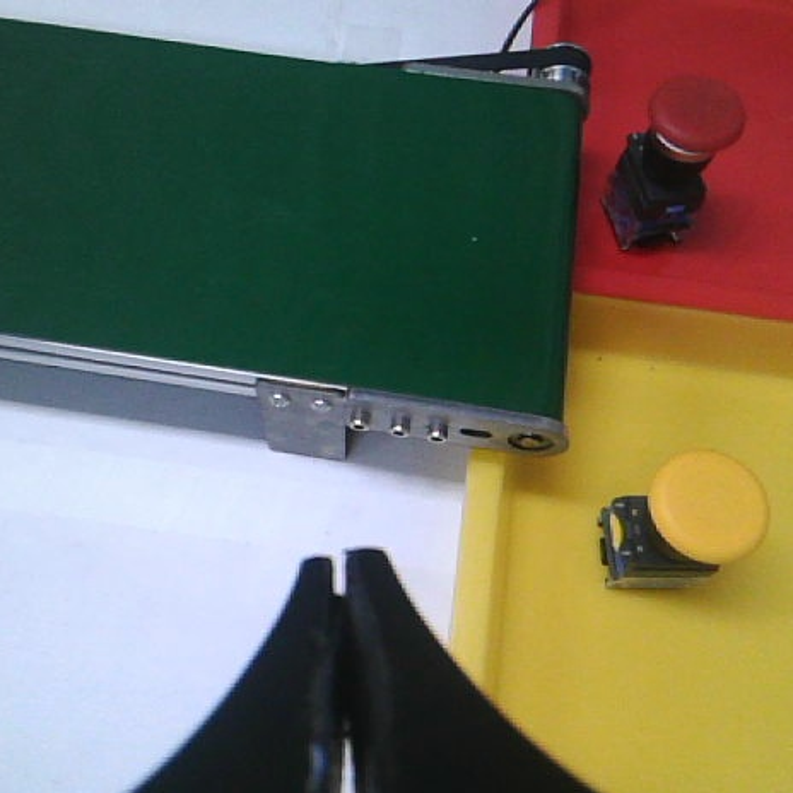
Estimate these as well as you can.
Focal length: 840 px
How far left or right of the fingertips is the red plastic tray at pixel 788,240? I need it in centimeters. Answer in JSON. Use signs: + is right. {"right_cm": 21.1}
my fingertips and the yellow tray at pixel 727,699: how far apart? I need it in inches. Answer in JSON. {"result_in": 10.5}
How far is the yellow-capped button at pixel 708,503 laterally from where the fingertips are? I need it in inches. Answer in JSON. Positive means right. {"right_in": 4.6}
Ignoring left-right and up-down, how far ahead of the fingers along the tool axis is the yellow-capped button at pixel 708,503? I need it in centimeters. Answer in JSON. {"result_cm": 14.7}
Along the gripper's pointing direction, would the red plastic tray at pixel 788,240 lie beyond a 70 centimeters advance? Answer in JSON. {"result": false}
